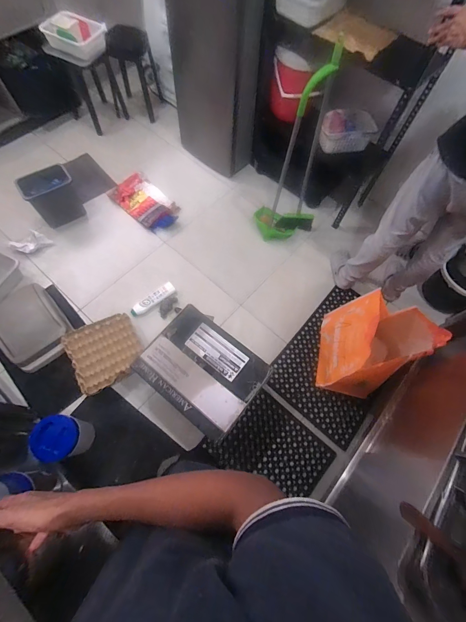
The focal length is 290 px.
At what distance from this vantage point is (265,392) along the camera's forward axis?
4.577ft

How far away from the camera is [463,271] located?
158.0 centimetres

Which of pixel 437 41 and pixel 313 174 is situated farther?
pixel 313 174

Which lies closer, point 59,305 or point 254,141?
point 59,305

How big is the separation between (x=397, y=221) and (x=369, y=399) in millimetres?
807

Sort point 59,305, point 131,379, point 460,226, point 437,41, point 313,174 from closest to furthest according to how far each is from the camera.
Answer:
1. point 437,41
2. point 460,226
3. point 131,379
4. point 59,305
5. point 313,174

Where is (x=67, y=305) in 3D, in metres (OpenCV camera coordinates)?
(-0.881, -0.028, 1.539)

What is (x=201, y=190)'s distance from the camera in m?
2.13

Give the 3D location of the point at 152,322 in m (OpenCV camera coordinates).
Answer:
(-0.420, 0.063, 1.514)

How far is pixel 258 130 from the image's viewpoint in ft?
5.74

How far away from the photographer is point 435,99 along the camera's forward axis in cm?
137.7

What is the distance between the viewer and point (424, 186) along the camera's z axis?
1038 millimetres

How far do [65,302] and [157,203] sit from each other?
0.81 meters

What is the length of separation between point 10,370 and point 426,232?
196.5cm

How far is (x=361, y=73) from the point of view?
4.419 ft

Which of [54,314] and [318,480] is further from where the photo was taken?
[54,314]

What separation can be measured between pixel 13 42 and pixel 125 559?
99.29 inches

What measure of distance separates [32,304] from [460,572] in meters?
1.81

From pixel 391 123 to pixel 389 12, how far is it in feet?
1.21

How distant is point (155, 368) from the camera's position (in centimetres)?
117.0

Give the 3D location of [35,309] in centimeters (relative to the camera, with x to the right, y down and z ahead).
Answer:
(-101.2, -0.9, 148.3)

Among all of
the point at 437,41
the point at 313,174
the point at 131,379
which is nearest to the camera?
the point at 437,41

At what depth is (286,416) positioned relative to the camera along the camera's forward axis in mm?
1358
